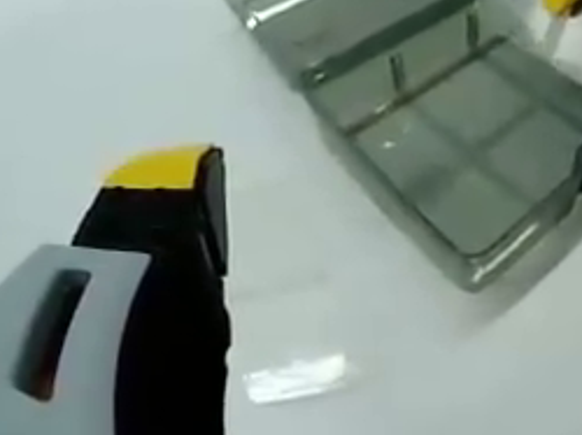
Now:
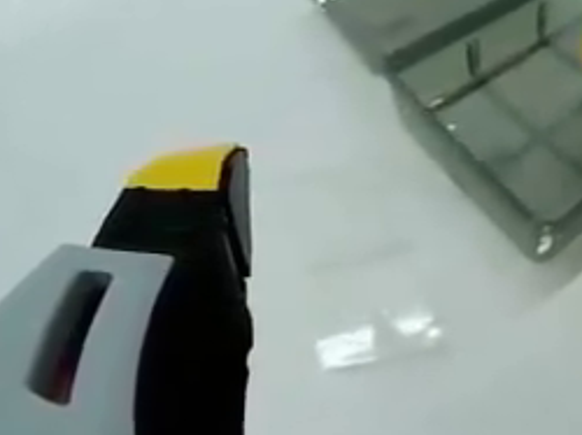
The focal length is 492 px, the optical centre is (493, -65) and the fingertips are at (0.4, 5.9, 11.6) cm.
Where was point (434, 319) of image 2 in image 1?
[362, 354]
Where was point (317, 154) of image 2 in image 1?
[244, 176]
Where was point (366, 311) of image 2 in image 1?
[294, 345]
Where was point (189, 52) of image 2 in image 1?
[118, 67]
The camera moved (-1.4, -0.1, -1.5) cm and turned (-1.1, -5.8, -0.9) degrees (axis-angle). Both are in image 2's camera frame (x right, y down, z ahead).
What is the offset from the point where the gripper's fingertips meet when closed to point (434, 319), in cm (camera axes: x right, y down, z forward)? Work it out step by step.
Same point in image 1: (362, 354)
Lens distortion: too large to triangulate
Depth ≈ 15.1 cm
Right of the camera ≈ -2.4 cm
Down from the camera ≈ 15.4 cm
From the fingertips = (right, down, depth) − fingertips = (-2.4, 15.4, 15.1) − (0.4, 5.9, 11.6) = (-2.8, 9.5, 3.5) cm
Between the fingers? no
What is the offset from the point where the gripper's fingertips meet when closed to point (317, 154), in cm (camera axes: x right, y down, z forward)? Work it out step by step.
Same point in image 1: (244, 176)
Lens distortion: too large to triangulate
Depth ≈ 22.2 cm
Right of the camera ≈ -9.0 cm
Down from the camera ≈ 11.2 cm
From the fingertips = (right, down, depth) − fingertips = (-9.0, 11.2, 22.2) − (0.4, 5.9, 11.6) = (-9.4, 5.3, 10.6) cm
Between the fingers? no
